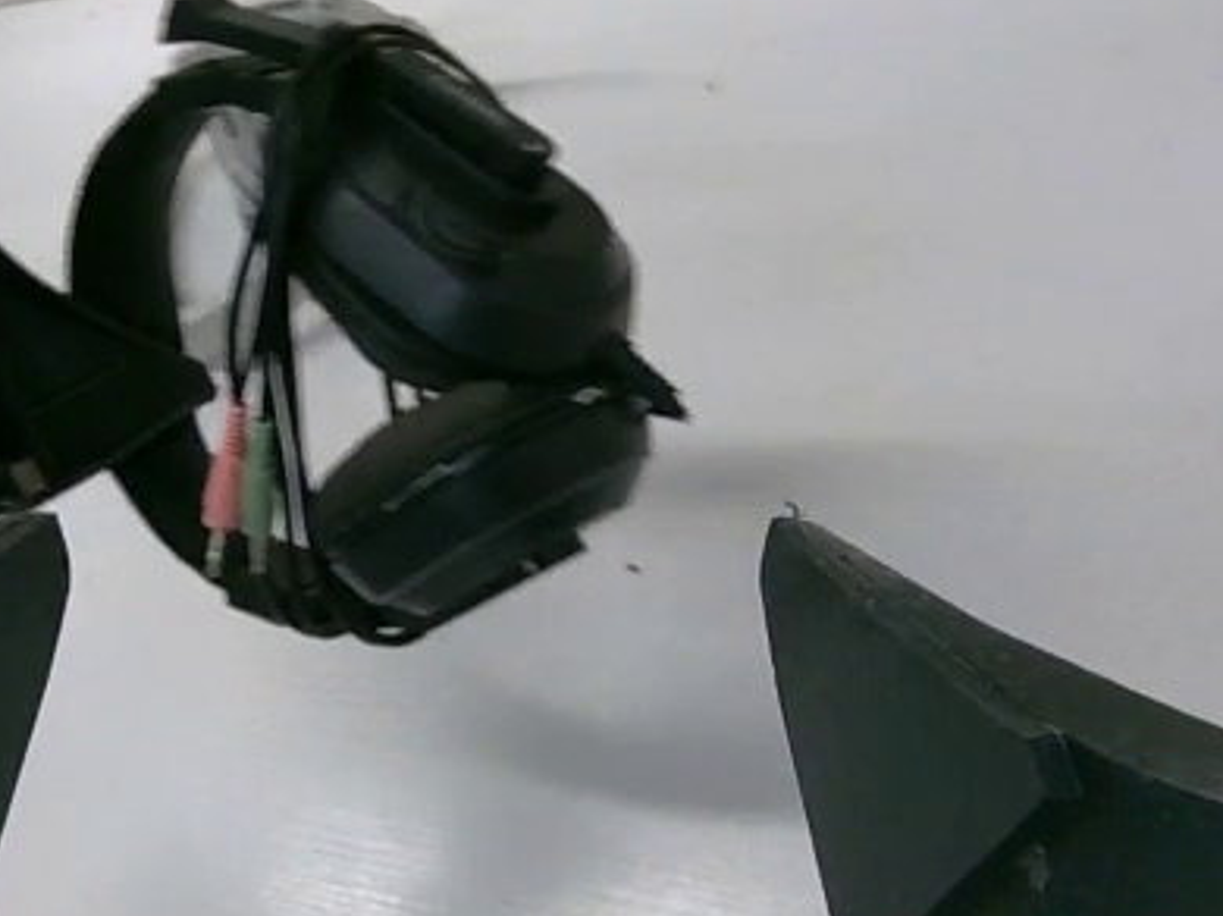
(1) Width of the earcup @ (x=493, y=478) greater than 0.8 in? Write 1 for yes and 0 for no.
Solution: 1
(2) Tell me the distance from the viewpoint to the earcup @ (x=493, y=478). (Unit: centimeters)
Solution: It's about 26.5 cm away.
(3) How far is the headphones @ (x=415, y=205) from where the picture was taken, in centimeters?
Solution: I'd say 27.4 cm.
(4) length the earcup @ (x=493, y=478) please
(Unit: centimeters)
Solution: That's around 7.7 cm.
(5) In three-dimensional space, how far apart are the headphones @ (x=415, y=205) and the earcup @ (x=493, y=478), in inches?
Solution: ~2.5 in
